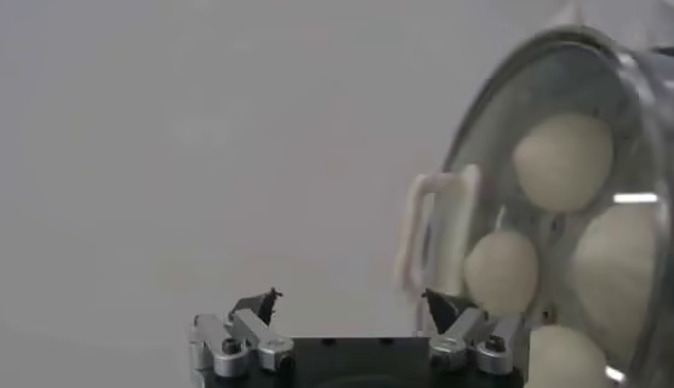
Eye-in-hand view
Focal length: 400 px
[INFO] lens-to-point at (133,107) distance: 53.9 cm.
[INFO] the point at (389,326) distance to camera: 56.6 cm.
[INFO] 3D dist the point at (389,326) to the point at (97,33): 57.4 cm.
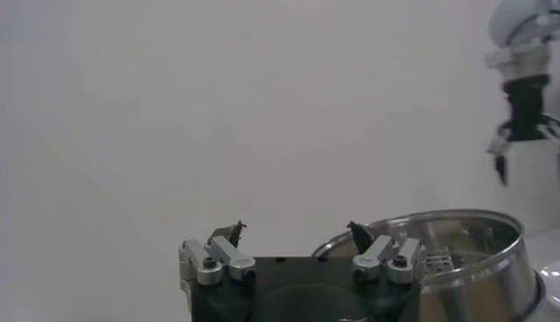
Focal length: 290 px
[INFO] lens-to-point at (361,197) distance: 74.1 cm.
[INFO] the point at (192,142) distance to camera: 66.1 cm.
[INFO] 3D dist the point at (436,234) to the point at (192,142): 53.2 cm.
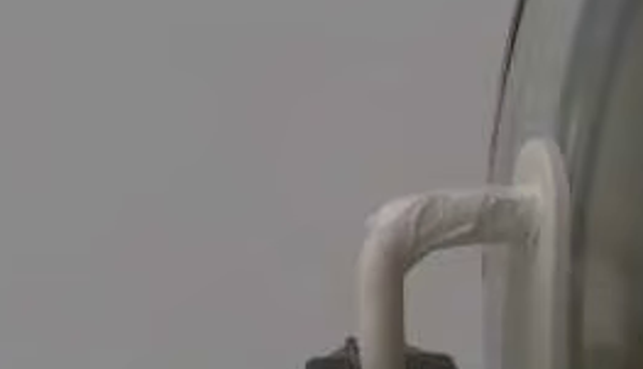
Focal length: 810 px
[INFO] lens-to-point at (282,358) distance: 47.7 cm.
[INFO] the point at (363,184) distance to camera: 48.5 cm.
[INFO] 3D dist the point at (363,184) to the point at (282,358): 11.3 cm.
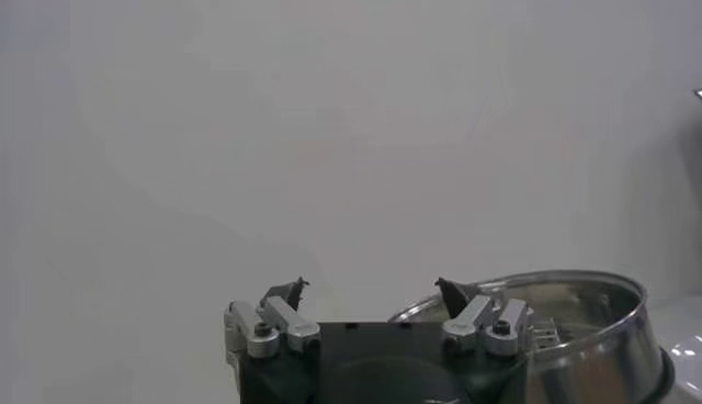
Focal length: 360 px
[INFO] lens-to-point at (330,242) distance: 69.3 cm.
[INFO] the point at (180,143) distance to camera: 64.1 cm.
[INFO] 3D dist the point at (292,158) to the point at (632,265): 81.2 cm.
